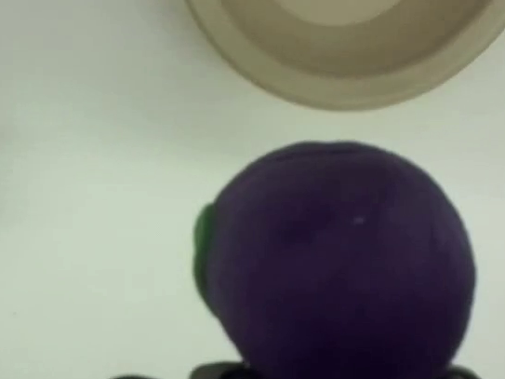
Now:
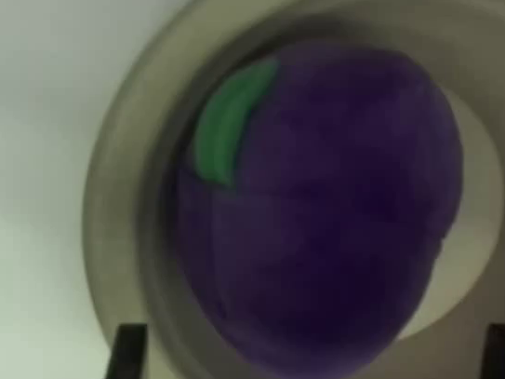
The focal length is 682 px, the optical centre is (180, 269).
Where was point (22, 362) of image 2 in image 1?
[125, 78]
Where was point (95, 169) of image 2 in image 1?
out of view
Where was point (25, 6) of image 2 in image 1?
out of view
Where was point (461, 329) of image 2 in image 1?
out of view
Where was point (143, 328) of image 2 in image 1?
on the gripper
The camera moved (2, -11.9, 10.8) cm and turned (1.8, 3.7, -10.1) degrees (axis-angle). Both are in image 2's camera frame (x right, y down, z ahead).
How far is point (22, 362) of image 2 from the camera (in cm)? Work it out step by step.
In image 1: (125, 78)
Lens distortion: small
Without the rotation = (125, 78) rotated by (-1.8, -3.7, 10.1) degrees = (114, 89)
Shift in y = 89 - 362 = -273 px
Pixels from centre = 89 - 269 = -180 px
Depth = (focal length * move down - pixels from centre * move ahead) / shift = (682 * (-11.9) - (-180) * 10.8) / (-273) = (-8115.8 - (-1944)) / (-273) = -6171.8 / (-273) = 22.6 cm
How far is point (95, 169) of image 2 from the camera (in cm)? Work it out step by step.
In image 1: out of view, so can't triangulate
Depth by eye ~ 17.5 cm
